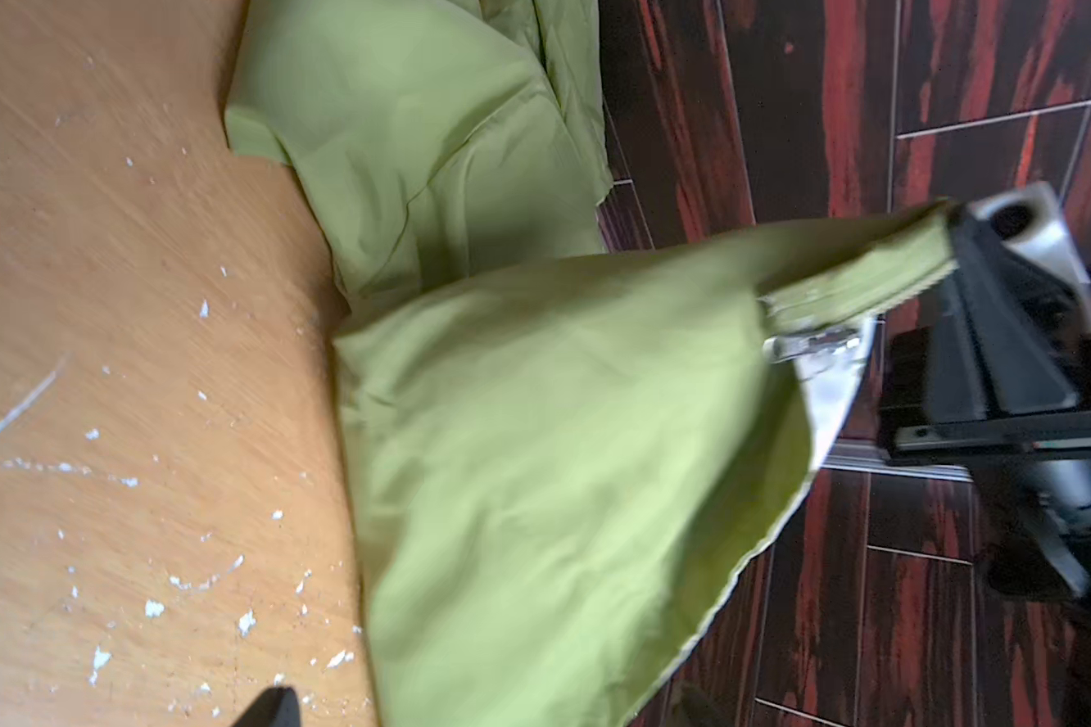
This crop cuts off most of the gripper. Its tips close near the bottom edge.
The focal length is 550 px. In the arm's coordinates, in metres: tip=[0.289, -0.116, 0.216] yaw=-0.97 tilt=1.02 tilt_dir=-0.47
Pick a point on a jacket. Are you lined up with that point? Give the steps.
Jacket: pixel (513, 459)
Spot straight below the gripper: (19, 534)
Gap right in the picture ≈ 0.175 m
Gap up in the picture ≈ 0.017 m
Picture right, in the arm's axes = (cos(yaw), sin(yaw)) = (cos(-0.97), sin(-0.97)) = (0.565, -0.825)
Picture up, in the arm's axes = (-sin(yaw), cos(yaw)) = (0.825, 0.565)
Move = gap right × picture right + gap up × picture up = 0.175 × (0.565, -0.825) + 0.017 × (0.825, 0.565) = (0.113, -0.135) m
Target = tip + move = (0.289, -0.116) + (0.113, -0.135) = (0.402, -0.251) m
Distance to move = √(0.113² + (-0.135)²) = 0.176 m
Lined up (within 0.02 m)? 0.176 ≥ 0.02, so no
